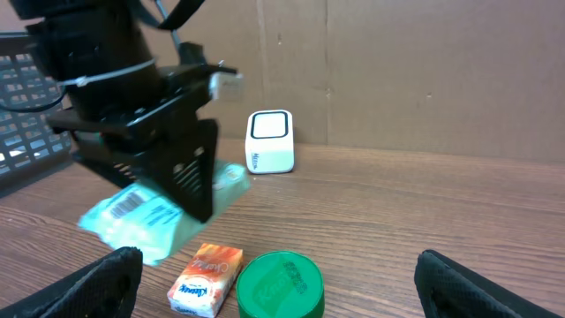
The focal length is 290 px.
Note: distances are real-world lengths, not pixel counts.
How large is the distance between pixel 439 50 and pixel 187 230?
1.673 ft

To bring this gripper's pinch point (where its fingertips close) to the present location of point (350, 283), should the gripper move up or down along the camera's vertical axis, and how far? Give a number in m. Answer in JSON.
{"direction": "down", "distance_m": 0.100}

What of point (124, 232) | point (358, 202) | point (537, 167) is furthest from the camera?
point (537, 167)

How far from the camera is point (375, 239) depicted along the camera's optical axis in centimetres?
36.2

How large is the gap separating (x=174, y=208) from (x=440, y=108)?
20.38 inches

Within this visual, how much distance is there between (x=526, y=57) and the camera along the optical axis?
45.5 centimetres

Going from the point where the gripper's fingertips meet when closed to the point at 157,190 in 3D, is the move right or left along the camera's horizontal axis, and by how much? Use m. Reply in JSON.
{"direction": "left", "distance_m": 0.075}

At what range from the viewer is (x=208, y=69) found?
21.9 cm

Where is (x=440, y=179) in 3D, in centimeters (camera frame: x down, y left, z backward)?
(3.7, -27.0, -47.9)

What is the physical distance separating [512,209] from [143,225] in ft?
1.52

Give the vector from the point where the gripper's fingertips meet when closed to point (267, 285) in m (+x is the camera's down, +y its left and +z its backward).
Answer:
(0.060, 0.009, -0.117)

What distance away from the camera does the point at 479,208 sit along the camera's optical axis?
0.40 m

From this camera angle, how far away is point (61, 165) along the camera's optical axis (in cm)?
62.8

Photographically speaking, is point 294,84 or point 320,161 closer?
point 320,161

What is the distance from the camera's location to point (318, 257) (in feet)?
1.13

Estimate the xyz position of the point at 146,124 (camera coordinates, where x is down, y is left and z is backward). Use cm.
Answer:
(-1.8, 7.2, -15.4)

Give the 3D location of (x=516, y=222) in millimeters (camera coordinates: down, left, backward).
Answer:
(84, -310, -371)

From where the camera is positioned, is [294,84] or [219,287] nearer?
[219,287]

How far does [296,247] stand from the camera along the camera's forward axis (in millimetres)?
362

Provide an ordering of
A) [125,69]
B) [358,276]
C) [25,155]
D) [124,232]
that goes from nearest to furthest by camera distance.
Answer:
[125,69], [124,232], [358,276], [25,155]

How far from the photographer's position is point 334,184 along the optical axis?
49.3 centimetres

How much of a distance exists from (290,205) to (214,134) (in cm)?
26.5

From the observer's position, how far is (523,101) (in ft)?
1.57

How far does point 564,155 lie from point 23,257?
0.85 metres

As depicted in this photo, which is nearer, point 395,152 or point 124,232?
point 124,232

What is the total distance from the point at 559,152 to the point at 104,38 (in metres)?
0.67

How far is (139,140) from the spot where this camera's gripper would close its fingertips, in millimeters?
105
